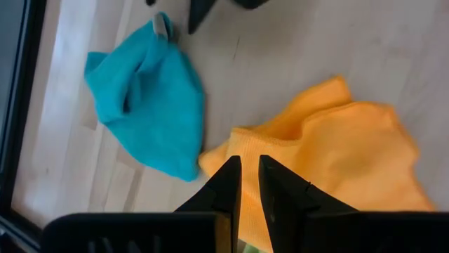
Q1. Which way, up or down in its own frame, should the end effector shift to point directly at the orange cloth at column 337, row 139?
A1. down

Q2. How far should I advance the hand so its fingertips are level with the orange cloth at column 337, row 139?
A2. 85 mm

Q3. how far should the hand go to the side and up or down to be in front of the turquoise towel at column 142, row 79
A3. 100 mm to the left / 22 mm up

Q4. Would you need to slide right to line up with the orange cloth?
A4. yes

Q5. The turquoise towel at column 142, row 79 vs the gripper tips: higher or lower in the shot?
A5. higher

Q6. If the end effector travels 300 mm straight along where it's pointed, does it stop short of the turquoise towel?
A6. no

